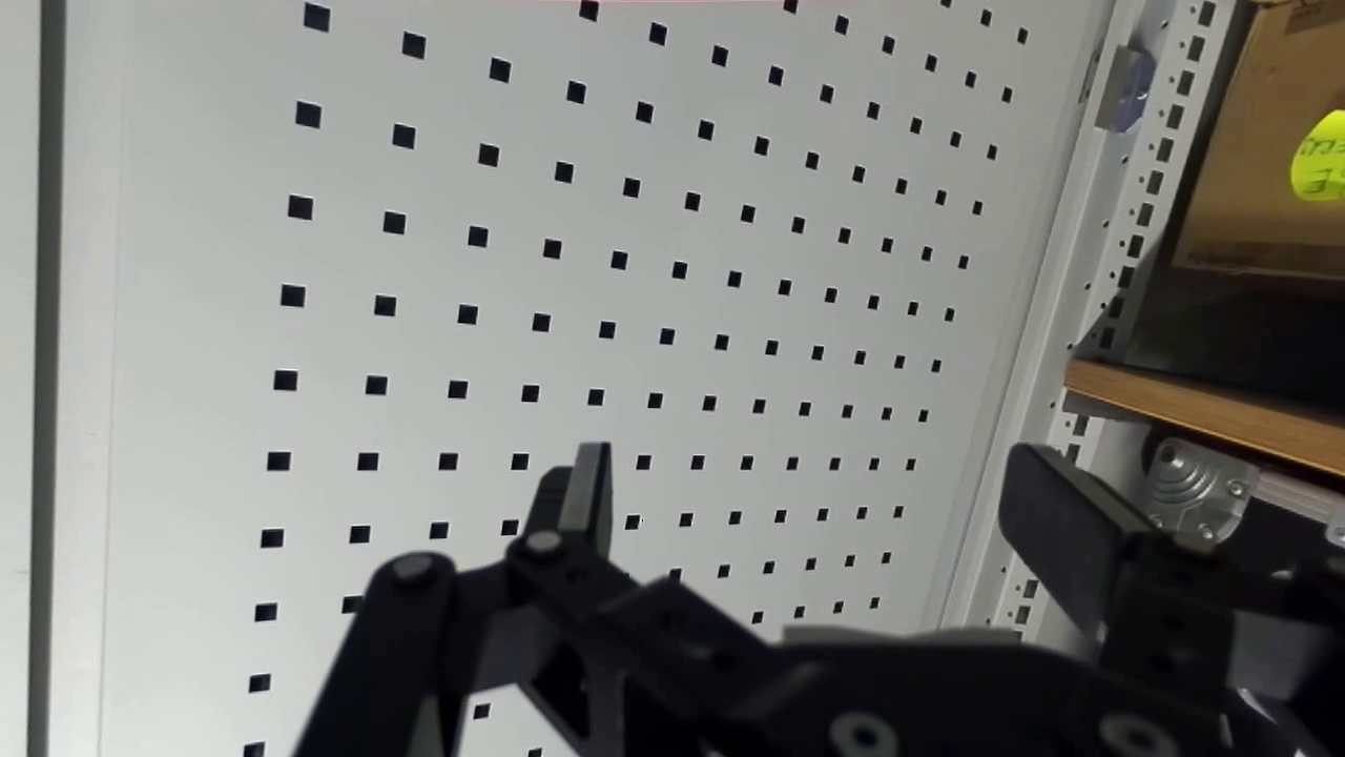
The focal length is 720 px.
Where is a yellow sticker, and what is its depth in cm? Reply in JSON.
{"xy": [1323, 157], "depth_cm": 47.5}
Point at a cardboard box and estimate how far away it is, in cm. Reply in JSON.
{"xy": [1252, 201], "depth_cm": 51.8}
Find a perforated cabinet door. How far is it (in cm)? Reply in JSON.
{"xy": [725, 315], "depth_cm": 41.4}
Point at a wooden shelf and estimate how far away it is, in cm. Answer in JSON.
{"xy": [1207, 410], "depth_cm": 47.5}
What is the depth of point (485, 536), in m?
0.377
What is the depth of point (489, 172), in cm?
33.4
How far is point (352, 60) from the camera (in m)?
0.298
